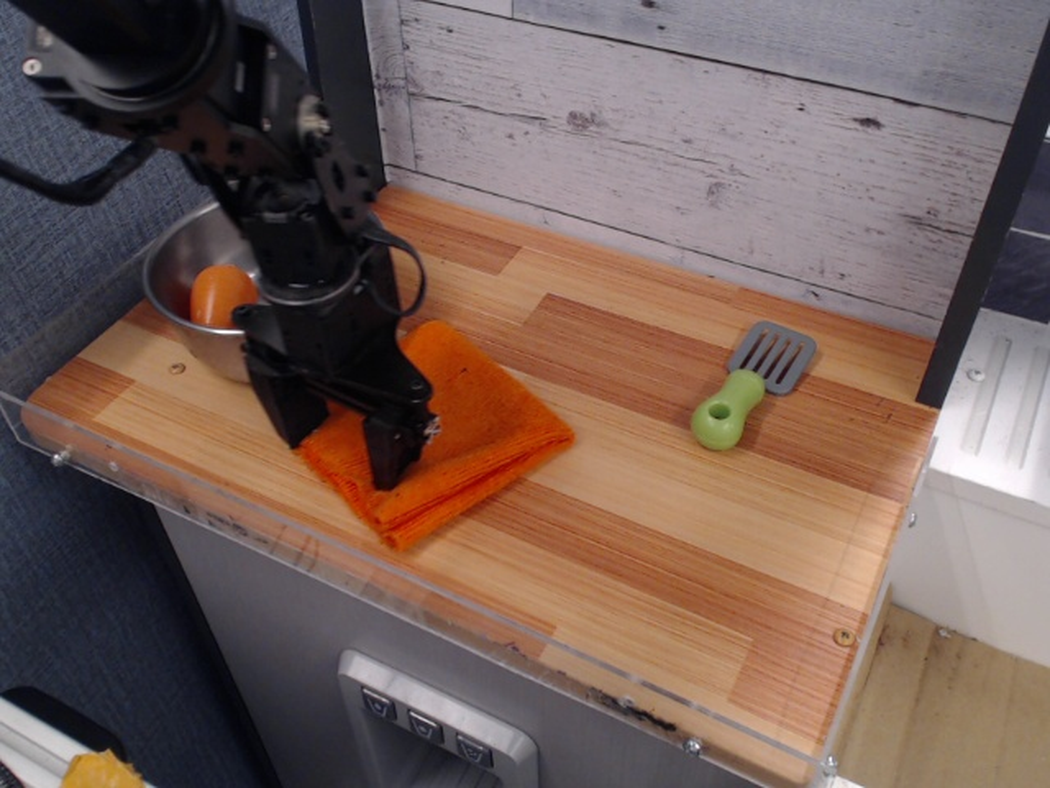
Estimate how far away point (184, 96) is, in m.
0.255
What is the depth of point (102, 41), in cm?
23.8
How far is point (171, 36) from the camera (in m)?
0.240
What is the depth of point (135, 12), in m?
0.226
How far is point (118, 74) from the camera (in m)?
0.253
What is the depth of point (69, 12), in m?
0.225
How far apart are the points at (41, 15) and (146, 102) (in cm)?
3.2
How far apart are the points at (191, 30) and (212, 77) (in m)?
0.012
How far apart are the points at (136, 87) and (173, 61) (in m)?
0.015
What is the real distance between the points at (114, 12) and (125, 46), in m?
0.018
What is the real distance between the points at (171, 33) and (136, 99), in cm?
2.2
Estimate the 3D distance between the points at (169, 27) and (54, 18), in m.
0.025
